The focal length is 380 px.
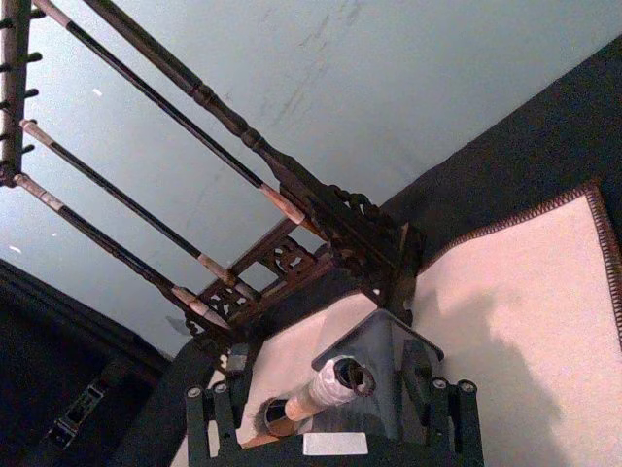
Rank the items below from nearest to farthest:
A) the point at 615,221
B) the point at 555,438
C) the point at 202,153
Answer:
1. the point at 555,438
2. the point at 615,221
3. the point at 202,153

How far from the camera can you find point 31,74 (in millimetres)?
519

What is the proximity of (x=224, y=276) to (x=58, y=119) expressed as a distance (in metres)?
0.410

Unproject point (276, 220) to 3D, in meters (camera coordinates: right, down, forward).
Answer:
(-0.047, -0.020, 0.557)

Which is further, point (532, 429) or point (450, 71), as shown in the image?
point (450, 71)

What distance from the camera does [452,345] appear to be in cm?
22.0

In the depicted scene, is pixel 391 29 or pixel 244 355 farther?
pixel 391 29

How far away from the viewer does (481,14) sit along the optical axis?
310mm

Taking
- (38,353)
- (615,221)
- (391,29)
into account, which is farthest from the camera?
(38,353)

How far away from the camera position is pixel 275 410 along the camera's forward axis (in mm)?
294

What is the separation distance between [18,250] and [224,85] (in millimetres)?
793

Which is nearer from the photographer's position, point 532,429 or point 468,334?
point 532,429

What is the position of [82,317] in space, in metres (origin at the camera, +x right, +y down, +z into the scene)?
(-0.592, 0.219, 0.992)

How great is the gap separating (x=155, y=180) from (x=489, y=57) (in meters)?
0.471

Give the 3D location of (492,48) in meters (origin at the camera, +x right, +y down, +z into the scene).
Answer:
(0.156, -0.158, 0.323)

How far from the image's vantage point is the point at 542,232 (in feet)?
0.713

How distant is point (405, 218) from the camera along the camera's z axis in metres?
0.388

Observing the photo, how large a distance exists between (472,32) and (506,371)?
27.7 cm

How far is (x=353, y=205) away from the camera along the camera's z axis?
301mm

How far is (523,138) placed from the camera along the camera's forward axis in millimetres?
304

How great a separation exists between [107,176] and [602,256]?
64.5 cm

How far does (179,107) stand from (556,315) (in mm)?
451

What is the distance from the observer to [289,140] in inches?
17.93
